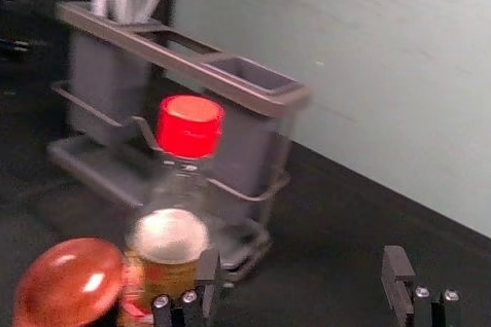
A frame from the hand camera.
required jaw opening for the red cap: 3 centimetres
the red cap z distance from camera: 19 centimetres
